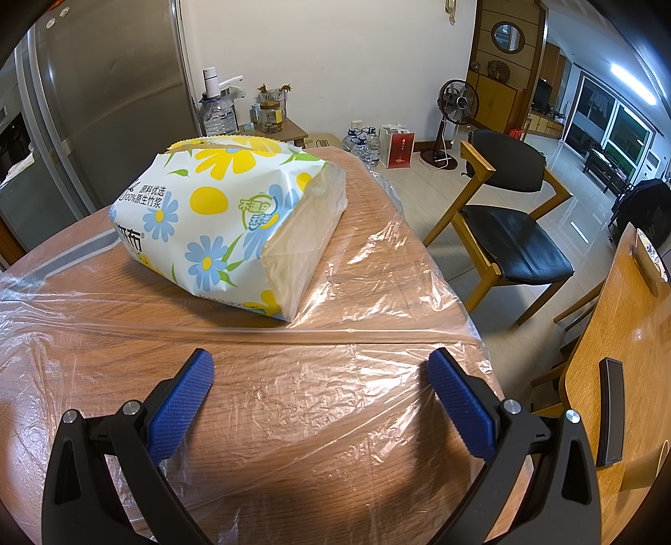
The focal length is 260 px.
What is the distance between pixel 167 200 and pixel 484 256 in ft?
2.781

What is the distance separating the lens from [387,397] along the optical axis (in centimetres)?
10.2

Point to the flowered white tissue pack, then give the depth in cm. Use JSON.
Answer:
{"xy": [218, 221], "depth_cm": 10.2}

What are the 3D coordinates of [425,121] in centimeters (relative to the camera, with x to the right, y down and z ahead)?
(84.8, -132.7, 170.7)

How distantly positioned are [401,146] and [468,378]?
1.893 metres

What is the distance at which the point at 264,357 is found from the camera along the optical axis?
0.371 feet

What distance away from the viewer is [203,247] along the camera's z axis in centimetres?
10.7

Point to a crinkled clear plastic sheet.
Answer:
(357, 398)

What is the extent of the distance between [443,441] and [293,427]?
0.216 ft

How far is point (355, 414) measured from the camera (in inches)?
3.87

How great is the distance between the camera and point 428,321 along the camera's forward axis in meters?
0.123

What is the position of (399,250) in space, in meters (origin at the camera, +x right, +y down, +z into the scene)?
(0.046, -0.019, 0.150)

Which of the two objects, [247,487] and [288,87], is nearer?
[247,487]

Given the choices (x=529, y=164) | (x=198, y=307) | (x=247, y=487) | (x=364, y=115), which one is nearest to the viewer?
(x=247, y=487)

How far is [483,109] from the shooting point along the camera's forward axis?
226.4 cm

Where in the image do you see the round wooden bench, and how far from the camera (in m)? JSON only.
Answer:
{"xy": [293, 419], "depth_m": 0.097}

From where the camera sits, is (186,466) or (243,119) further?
(243,119)

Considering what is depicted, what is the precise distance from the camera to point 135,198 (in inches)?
4.27

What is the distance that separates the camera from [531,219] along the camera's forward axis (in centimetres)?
82.8

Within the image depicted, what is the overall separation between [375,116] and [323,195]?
1881 mm
